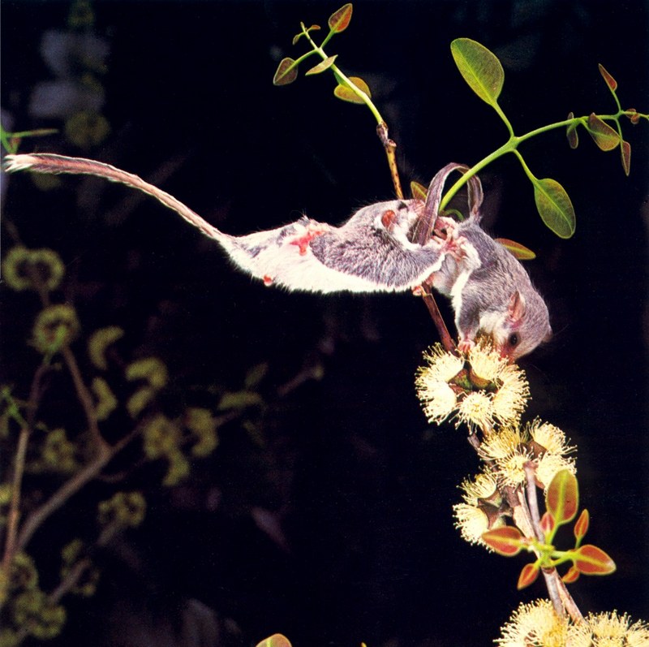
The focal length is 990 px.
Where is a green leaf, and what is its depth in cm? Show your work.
Pixel: (479, 68)
Opposite edges: (458, 38), (497, 101)
Apparent span = √((497 - 458)² + (101 - 38)²) = 74 px
Physical span ≈ 2.5 cm
Distance = focal length × physical span / apparent span = 990 × 2.5 / 74 = 33.4 cm
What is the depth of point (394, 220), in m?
0.334
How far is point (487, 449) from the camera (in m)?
0.327
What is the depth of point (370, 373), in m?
0.336
